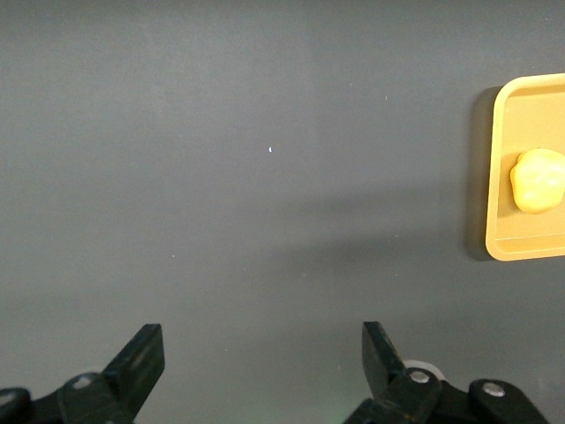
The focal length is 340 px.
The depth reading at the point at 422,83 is 18.7 inches.
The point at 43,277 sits 20.6 inches from the camera.
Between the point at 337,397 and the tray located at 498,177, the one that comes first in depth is the tray located at 498,177.
